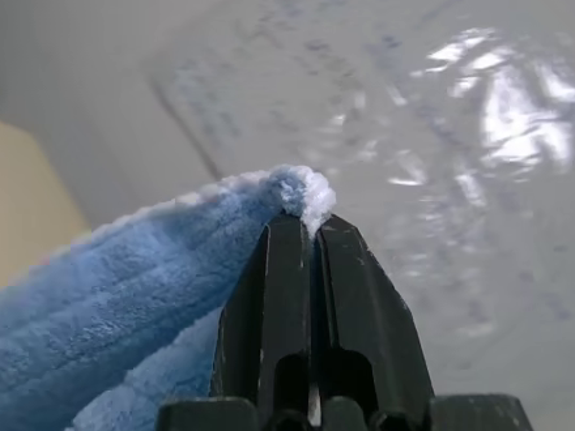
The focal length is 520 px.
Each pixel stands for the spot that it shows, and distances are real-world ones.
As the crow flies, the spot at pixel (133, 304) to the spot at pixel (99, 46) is 102.3 centimetres.
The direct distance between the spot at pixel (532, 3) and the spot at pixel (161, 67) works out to 68.3 centimetres.
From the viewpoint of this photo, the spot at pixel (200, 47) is 97.2 centimetres away.
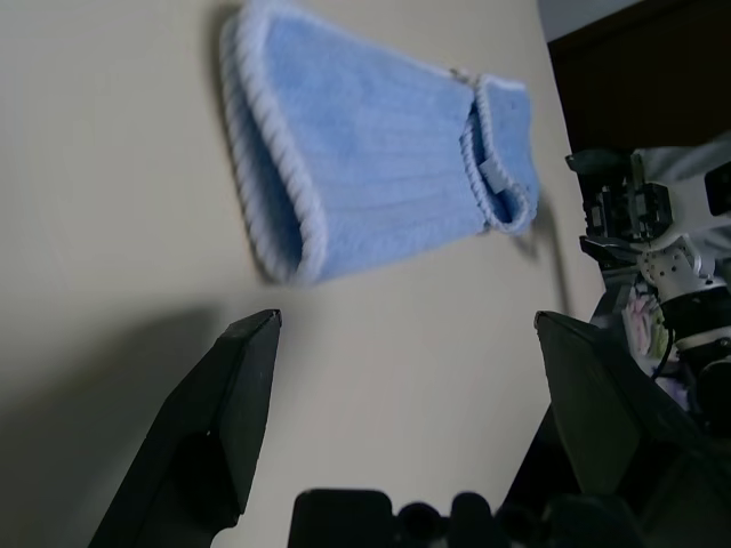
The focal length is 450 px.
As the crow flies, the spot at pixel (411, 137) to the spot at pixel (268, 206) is 11.2 centimetres.
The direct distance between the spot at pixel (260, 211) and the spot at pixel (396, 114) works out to 10.5 centimetres.
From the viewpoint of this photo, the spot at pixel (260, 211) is 16.1 centimetres away.
